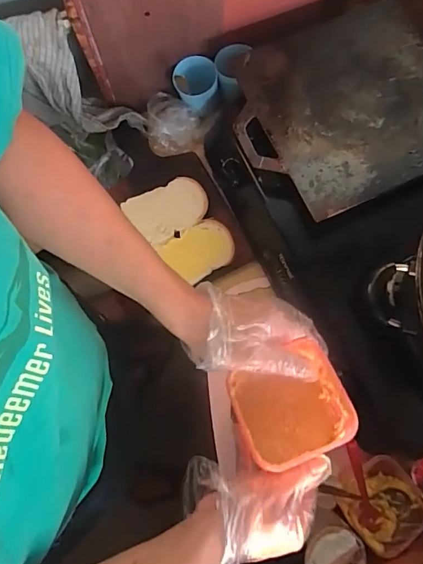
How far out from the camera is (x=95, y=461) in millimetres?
543

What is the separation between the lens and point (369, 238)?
2.124 feet

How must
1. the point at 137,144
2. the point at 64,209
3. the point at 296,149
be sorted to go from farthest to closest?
the point at 137,144, the point at 296,149, the point at 64,209

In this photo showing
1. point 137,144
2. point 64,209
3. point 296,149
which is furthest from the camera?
point 137,144

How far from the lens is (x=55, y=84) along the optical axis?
0.620 m

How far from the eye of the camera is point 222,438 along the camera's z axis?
24.89 inches

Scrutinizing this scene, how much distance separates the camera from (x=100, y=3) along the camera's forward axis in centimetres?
56.1

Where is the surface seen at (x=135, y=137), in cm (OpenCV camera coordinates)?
(-13.8, -27.4, 75.5)

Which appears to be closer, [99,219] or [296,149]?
[99,219]

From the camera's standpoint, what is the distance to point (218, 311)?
14.71 inches

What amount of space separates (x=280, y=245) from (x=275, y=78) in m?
0.258

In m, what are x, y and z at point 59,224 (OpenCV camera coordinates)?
(-0.132, -0.055, 0.370)

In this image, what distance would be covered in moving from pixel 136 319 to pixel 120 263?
91.2 cm

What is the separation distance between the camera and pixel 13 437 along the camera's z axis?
30.4 centimetres

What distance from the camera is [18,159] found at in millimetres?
360

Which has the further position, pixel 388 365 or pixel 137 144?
pixel 137 144

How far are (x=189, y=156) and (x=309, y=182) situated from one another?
26.1 cm

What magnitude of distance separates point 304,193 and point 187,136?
0.272 metres

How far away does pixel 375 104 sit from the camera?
582mm

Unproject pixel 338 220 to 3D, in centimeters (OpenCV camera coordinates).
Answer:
(20.7, -10.7, 66.6)

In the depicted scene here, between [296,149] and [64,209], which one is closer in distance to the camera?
[64,209]

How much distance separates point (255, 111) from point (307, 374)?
1.280ft

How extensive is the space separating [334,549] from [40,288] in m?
0.468
